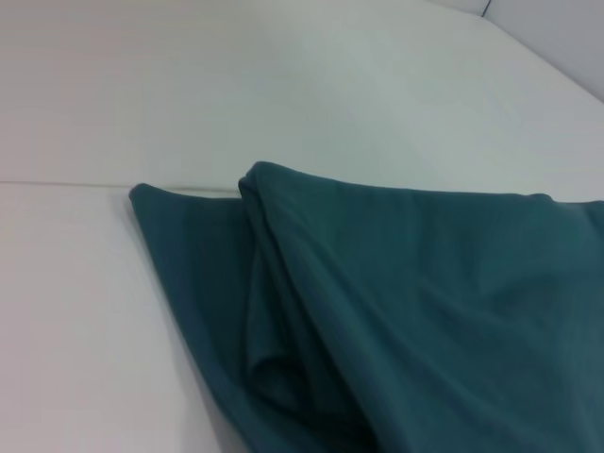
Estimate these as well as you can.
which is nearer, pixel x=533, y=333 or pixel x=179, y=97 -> pixel x=533, y=333
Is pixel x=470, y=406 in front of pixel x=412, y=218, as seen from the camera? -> yep
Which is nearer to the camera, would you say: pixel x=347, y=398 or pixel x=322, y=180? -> pixel x=347, y=398
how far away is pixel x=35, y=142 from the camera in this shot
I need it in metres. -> about 0.340m
